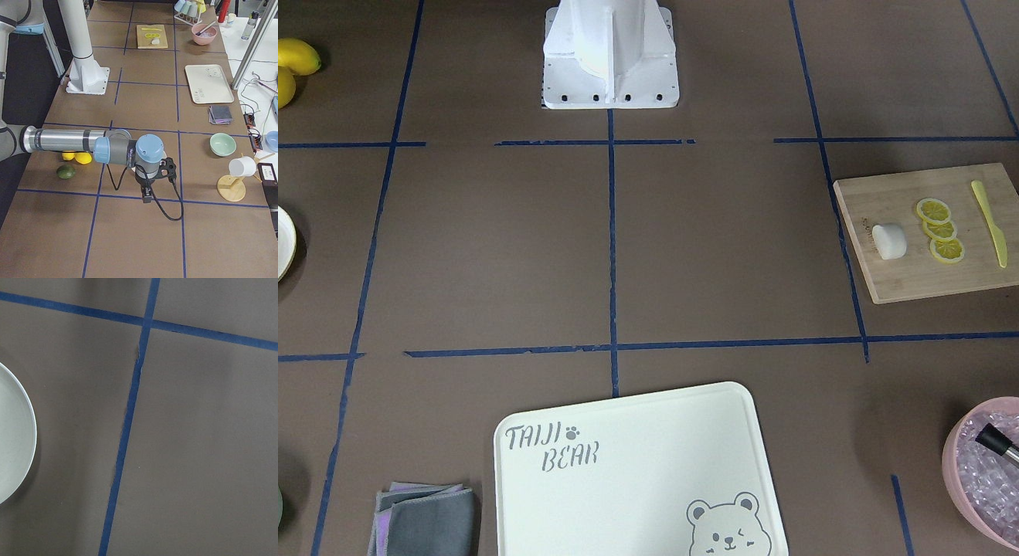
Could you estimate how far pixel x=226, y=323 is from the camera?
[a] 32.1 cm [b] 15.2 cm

a

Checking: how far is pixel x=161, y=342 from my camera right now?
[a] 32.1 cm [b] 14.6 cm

a

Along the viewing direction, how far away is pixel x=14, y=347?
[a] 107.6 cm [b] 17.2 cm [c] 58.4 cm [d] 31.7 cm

d

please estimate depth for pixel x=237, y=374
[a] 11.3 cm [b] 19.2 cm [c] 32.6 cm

c

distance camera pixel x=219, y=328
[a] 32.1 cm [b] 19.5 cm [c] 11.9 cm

a

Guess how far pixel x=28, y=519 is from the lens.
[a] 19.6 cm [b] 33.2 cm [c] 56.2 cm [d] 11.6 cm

b

